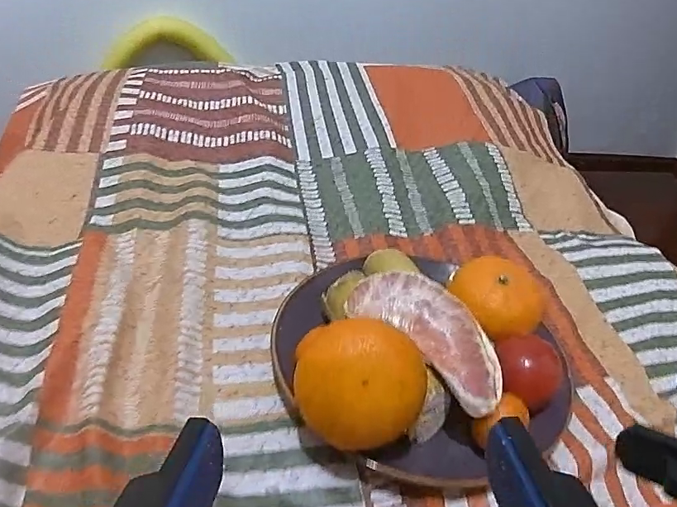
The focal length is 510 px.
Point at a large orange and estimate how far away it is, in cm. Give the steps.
Pixel: (362, 377)
Endpoints: (293, 384), (426, 384)
Size in the image = 426 − 293 = 133 px
True size ≈ 6.1 cm
Distance from the camera = focal length × true size ÷ size in the image = 510 × 6.1 ÷ 133 = 23.4 cm
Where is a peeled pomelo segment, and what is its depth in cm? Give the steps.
Pixel: (412, 303)
Endpoints: (367, 278), (502, 389)
Size in the image = √((502 − 367)² + (389 − 278)²) = 175 px
True size ≈ 9.8 cm
Distance from the camera = focal length × true size ÷ size in the image = 510 × 9.8 ÷ 175 = 28.6 cm
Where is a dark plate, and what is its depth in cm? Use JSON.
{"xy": [449, 463], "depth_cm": 25.6}
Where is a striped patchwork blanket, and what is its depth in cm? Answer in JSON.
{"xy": [105, 288], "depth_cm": 32.2}
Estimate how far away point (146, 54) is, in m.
1.101
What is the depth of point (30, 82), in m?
1.043
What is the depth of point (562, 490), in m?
0.083
